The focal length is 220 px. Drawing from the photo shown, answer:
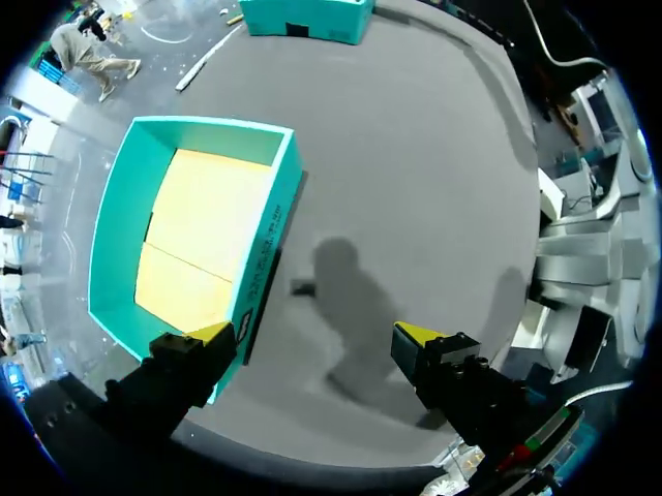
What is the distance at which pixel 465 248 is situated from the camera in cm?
36.4

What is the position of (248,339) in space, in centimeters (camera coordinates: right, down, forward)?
(-12.9, 15.9, 33.9)

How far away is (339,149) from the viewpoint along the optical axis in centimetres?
36.2

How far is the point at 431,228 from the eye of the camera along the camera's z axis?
0.363m

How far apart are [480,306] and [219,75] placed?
0.790 m

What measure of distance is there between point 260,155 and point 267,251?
15.1cm

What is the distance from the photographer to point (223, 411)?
0.349 metres

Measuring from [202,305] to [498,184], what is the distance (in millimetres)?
672

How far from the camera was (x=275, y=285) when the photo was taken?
356mm

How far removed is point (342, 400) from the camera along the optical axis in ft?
1.168

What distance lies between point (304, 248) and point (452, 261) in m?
0.276

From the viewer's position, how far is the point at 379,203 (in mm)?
362

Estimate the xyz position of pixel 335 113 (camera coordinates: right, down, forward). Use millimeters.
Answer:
(23, -257, 363)

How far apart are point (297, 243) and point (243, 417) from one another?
40.7 cm

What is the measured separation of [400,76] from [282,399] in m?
0.744

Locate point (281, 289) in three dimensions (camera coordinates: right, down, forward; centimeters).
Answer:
(-7.0, 7.1, 35.6)

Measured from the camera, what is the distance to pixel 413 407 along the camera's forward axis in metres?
0.359

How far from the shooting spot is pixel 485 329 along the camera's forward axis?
36.4 centimetres
